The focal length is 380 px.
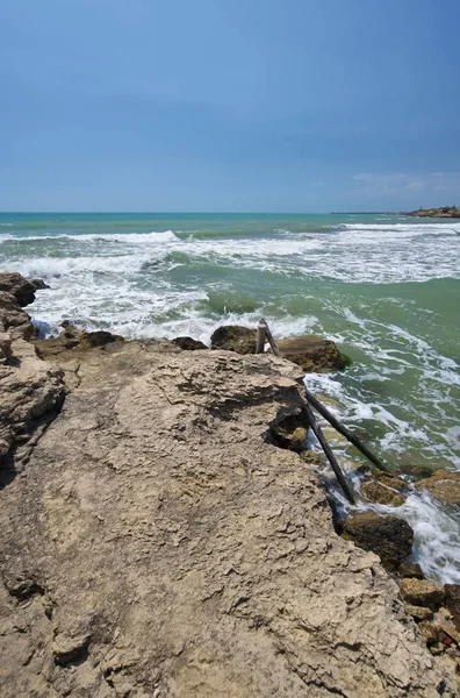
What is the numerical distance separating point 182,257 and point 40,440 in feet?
66.8

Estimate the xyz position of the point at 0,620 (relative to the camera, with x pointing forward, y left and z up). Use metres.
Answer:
(2.19, 1.32, -1.56)

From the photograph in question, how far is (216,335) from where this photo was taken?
9328mm

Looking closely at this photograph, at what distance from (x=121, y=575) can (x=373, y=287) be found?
15509mm

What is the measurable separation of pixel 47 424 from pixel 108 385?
948mm

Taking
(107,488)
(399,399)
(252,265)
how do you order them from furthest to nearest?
(252,265)
(399,399)
(107,488)

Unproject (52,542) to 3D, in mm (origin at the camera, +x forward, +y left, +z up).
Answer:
(2553, 1186, -1295)

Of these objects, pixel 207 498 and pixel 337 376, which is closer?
pixel 207 498

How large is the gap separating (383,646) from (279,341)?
7.72 m

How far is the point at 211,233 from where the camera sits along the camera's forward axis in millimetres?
38719

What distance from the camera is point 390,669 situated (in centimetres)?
187

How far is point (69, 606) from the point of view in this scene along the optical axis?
221 cm

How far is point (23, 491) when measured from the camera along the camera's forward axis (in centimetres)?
290

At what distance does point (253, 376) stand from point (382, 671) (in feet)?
8.61

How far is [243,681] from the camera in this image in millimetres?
1870

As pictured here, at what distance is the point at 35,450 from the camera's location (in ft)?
10.6

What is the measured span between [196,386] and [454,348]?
850 centimetres

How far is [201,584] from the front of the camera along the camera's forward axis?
2.29 meters

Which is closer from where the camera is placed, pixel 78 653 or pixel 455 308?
pixel 78 653

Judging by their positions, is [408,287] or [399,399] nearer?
[399,399]

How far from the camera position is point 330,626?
6.72ft

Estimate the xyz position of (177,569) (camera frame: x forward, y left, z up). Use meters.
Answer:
(2.36, 0.33, -1.36)

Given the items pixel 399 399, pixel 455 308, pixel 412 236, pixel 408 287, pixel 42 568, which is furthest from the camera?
pixel 412 236
